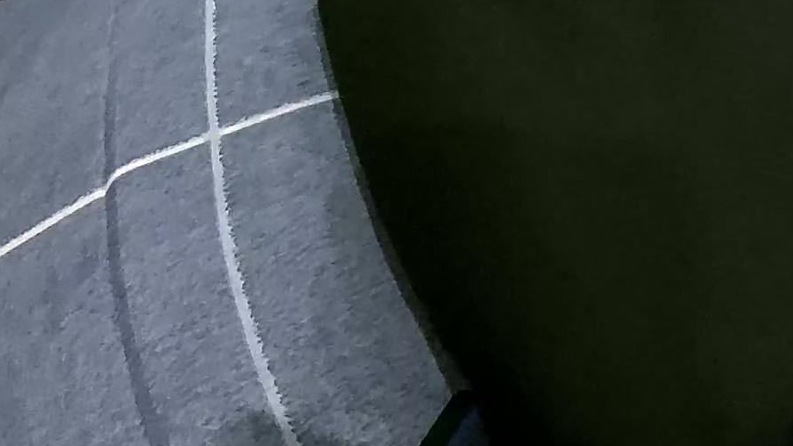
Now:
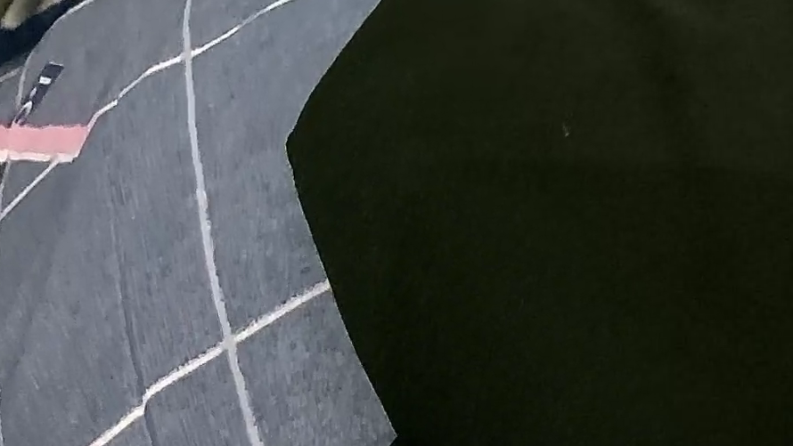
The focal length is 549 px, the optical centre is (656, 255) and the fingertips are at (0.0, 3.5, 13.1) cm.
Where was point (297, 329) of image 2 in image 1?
[286, 131]
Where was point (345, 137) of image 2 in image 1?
out of view
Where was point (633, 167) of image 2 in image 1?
[621, 51]
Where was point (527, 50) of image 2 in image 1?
out of view
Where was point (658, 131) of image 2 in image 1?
[646, 31]
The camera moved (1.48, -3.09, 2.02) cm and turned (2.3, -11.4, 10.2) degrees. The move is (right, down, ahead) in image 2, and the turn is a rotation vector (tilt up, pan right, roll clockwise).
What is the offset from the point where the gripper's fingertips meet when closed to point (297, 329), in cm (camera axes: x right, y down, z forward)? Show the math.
In image 1: (286, 131)
Lens distortion: large, but it mostly cancels out here
With the camera's turn undone = (286, 131) rotated by (-2.3, 11.4, -10.2) degrees = (417, 216)
Parallax in x = 417 - 297 = 120 px
Pixels from centre = 417 - 656 = -239 px
Depth = (focal length * move right - pixels from centre * move ahead) / parallax = (549 * 1.48 - (-239) * 2.02) / 120 = (812.52 - (-482.78)) / 120 = 1295.3 / 120 = 10.8 cm
Right of the camera ~ -8.4 cm
Down from the camera ~ 1.7 cm
From the fingertips = (right, down, depth) - fingertips = (-8.4, 1.7, 10.8) - (0.0, 3.5, 13.1) = (-8.4, -1.8, -2.3) cm
Between the fingers? no
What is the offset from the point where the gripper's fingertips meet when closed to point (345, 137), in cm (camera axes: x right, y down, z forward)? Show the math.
In image 1: out of view, so can't triangulate
Estimated depth ~ 11.7 cm
Right of the camera ~ -7.6 cm
Down from the camera ~ -2.9 cm
From the fingertips = (right, down, depth) - fingertips = (-7.6, -2.9, 11.7) - (0.0, 3.5, 13.1) = (-7.6, -6.4, -1.4) cm
Between the fingers? no
